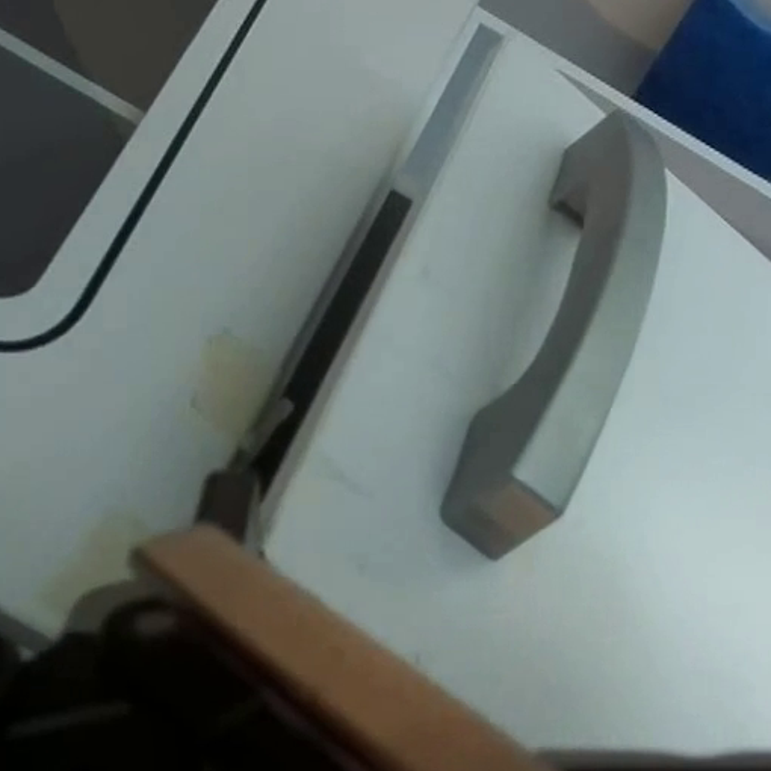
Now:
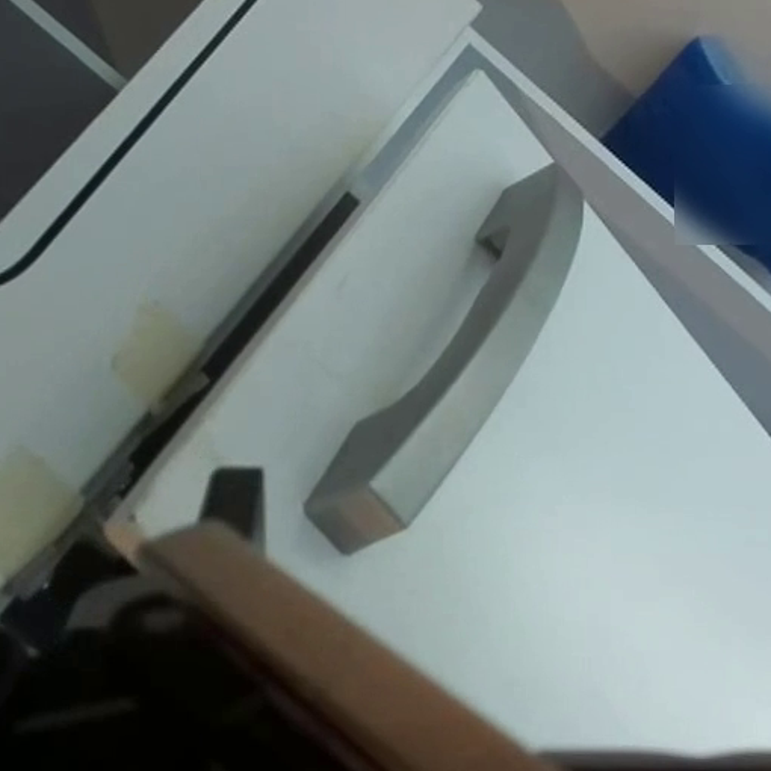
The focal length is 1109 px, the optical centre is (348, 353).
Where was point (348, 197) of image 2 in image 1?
[394, 195]
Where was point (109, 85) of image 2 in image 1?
[127, 119]
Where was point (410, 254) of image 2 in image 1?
[487, 230]
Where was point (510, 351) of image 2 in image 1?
[627, 307]
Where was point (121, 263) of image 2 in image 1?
[177, 297]
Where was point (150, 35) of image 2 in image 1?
[157, 63]
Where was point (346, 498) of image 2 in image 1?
[487, 494]
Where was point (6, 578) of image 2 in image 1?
hidden
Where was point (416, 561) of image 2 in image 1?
[570, 556]
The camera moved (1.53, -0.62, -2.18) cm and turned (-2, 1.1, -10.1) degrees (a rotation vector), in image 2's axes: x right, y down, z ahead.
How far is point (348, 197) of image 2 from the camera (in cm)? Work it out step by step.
Match in image 1: (394, 195)
Lens distortion: small
Corrected for the turn = (394, 195) rotated by (2, -1.1, 10.1) degrees = (404, 164)
Shift in x = 404 - 348 = 56 px
Pixels from centre = 404 - 348 = 56 px
Depth = (focal length * move right - pixels from centre * move ahead) / shift = (1109 * 1.53 - 56 * (-2.18)) / 56 = (1696.77 - (-122.08)) / 56 = 1818.85 / 56 = 32.5 cm
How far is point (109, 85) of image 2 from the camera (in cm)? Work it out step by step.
Match in image 1: (127, 119)
Lens distortion: small
Corrected for the turn = (127, 119) rotated by (2, -1.1, 10.1) degrees = (151, 40)
Shift in y = 40 - 85 = -45 px
Pixels from centre = 40 - 353 = -313 px
Depth = (focal length * move down - pixels from centre * move ahead) / shift = (1109 * (-0.62) - (-313) * (-2.18)) / (-45) = (-687.58 - 682.34) / (-45) = -1369.92 / (-45) = 30.4 cm
